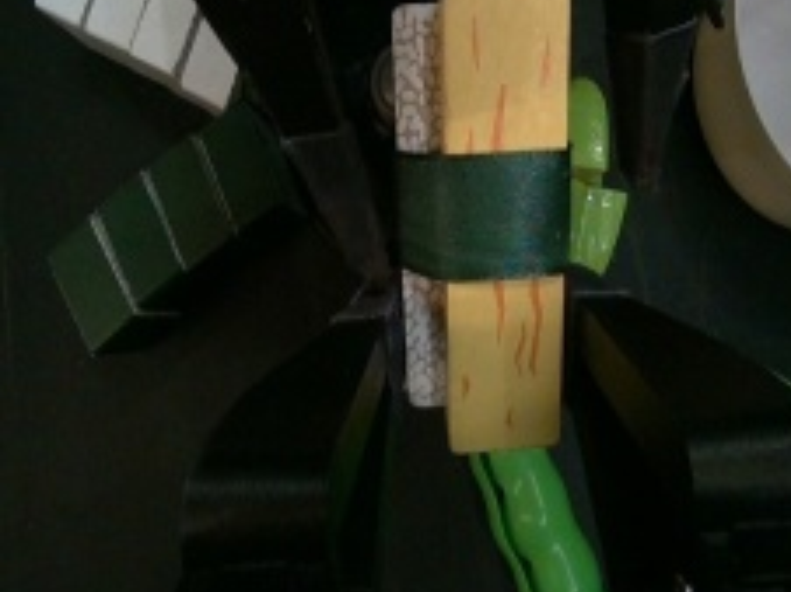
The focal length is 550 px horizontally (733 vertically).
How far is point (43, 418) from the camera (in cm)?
23.3
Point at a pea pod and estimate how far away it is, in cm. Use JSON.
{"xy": [537, 530], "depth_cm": 20.5}
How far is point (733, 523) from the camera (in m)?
0.071
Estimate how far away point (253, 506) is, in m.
0.071
